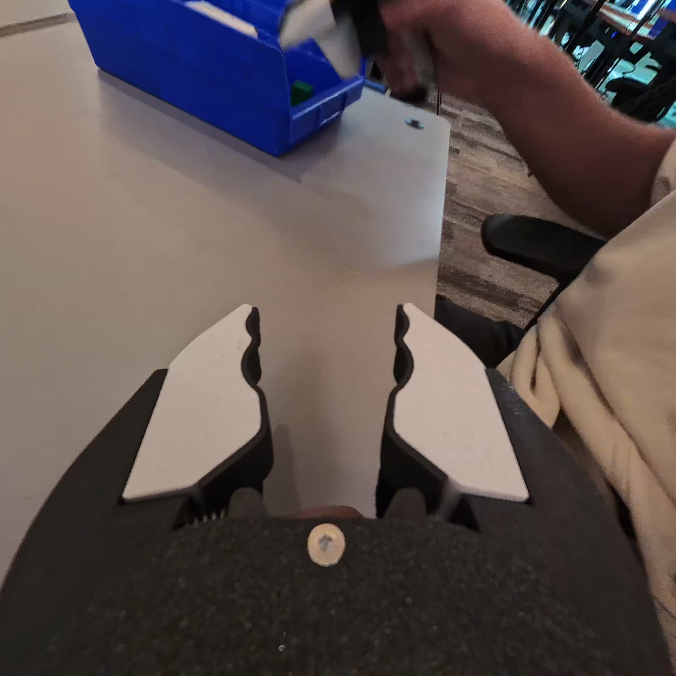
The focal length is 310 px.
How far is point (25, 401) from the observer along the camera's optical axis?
168 mm

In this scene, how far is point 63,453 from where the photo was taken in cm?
16.0

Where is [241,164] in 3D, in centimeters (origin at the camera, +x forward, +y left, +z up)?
(33.6, 10.9, 19.4)

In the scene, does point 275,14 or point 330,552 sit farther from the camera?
point 275,14

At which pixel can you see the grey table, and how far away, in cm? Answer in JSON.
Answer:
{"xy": [122, 240], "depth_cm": 24.1}

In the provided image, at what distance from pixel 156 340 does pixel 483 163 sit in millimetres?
2589

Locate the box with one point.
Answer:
(221, 19)

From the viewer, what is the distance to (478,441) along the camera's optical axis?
0.071 m

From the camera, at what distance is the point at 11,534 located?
13.9cm

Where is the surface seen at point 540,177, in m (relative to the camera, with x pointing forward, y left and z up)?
(0.334, -0.217, 0.174)

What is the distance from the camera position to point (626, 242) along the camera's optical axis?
10.87 inches

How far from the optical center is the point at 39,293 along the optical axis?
201 millimetres

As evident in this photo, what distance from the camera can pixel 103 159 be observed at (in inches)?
11.28

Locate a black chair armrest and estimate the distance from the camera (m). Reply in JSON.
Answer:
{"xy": [541, 244], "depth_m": 0.363}

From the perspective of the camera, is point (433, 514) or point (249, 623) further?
point (433, 514)

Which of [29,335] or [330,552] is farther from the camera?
[29,335]

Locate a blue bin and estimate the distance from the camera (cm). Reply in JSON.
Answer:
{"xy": [186, 72], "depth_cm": 32.2}

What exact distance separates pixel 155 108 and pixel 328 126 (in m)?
0.222

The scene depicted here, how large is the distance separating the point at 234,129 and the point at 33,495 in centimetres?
37.9

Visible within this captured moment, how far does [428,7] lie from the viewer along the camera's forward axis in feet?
0.784

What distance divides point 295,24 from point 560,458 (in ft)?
1.123
